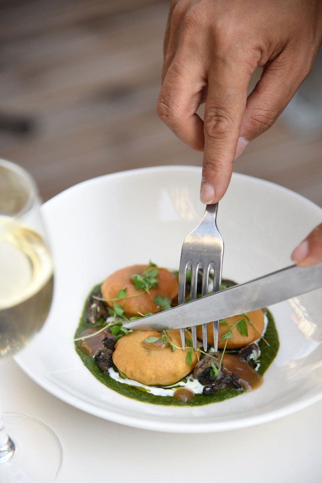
> the depth at the fried dough ball at <152, 358>?
43.2 centimetres
> How wide is the stainless steel fork at <203, 261> where the fingers would close on it?
2.6 centimetres
> how long is the fried dough ball at <152, 358> actually, not in the image
4.8 centimetres
> open gripper how much for the green herb sauce at <170, 400>?
10.3 centimetres
